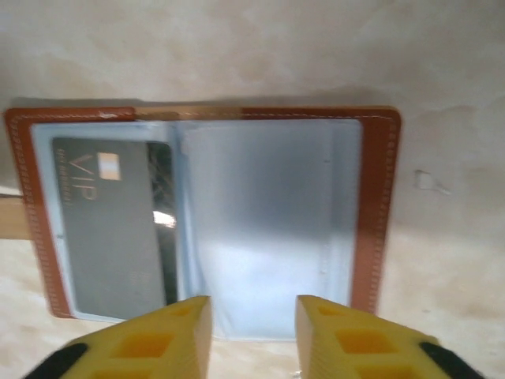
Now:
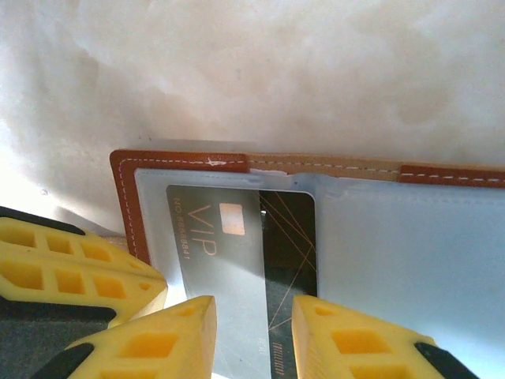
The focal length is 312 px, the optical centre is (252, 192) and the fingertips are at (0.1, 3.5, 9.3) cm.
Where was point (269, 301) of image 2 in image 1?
[146, 239]
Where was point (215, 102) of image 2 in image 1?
[106, 66]
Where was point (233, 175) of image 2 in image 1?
[120, 125]
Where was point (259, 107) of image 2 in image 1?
[143, 71]
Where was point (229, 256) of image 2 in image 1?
[107, 200]
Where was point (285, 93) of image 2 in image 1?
[161, 60]
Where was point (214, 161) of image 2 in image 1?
[106, 114]
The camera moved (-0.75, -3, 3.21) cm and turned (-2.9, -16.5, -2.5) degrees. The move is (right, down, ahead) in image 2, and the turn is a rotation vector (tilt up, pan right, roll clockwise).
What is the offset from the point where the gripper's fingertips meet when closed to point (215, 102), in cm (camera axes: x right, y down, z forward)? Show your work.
Same point in image 1: (106, 66)
Lens distortion: small
With the camera's turn undone = (106, 66) rotated by (2.9, 16.5, 2.5) degrees = (208, 55)
Shift in y = 55 - 102 = -47 px
Pixels from centre = 55 - 192 = -137 px
Depth = (focal length * move down - pixels from centre * move ahead) / shift = (312 * (-3) - (-137) * 3.21) / (-47) = (-936 - (-439.77)) / (-47) = -496.23 / (-47) = 10.6 cm
Right of the camera = (x - centre x) * depth / focal length = (215 - 252) * 10.6 / 312 = -1.3 cm
Down from the camera = (y - centre y) * depth / focal length = (102 - 192) * 10.6 / 312 = -3.1 cm
Offset = (right, down, depth) - fingertips = (-1.3, -3.1, 10.6) - (0.1, 3.5, 9.3) = (-1.4, -6.6, 1.3) cm
Between the fingers? no
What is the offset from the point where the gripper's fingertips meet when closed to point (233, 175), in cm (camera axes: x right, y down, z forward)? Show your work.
Same point in image 1: (120, 125)
Lens distortion: small
With the camera's turn undone = (120, 125) rotated by (2.9, 16.5, 2.5) degrees = (219, 110)
Shift in y = 110 - 175 = -65 px
Pixels from centre = 110 - 192 = -82 px
Depth = (focal length * move down - pixels from centre * move ahead) / shift = (312 * (-3) - (-82) * 3.21) / (-65) = (-936 - (-263.22)) / (-65) = -672.78 / (-65) = 10.4 cm
Right of the camera = (x - centre x) * depth / focal length = (233 - 252) * 10.4 / 312 = -0.6 cm
Down from the camera = (y - centre y) * depth / focal length = (175 - 192) * 10.4 / 312 = -0.6 cm
Offset = (right, down, depth) - fingertips = (-0.6, -0.6, 10.4) - (0.1, 3.5, 9.3) = (-0.7, -4.1, 1.1) cm
Between the fingers? no
